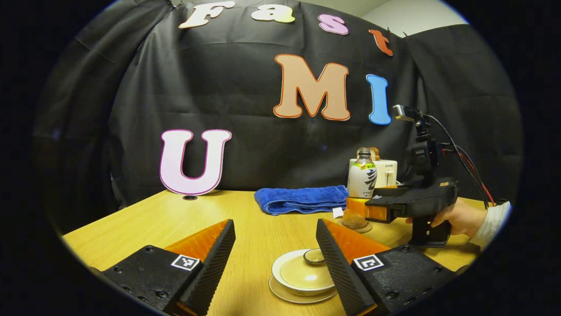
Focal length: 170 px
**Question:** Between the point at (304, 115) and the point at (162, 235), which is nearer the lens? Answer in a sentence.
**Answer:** The point at (162, 235) is closest.

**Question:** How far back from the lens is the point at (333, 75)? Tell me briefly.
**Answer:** 65.9 centimeters or so.

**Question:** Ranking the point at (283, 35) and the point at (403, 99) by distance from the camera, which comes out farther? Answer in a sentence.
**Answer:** The farther one is the point at (403, 99).

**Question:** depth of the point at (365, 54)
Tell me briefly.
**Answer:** Around 65.8 centimeters.

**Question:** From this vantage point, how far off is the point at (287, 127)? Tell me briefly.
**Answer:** 67.4 centimeters from the camera.

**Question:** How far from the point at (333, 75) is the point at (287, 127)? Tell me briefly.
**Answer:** Straight line: 36.7 centimeters.

